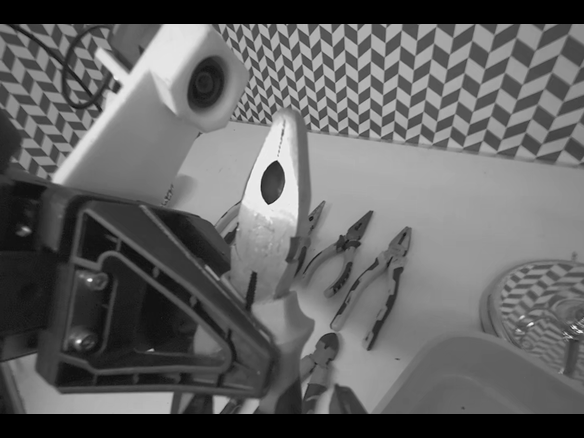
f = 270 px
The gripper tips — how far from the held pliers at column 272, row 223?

6 centimeters.

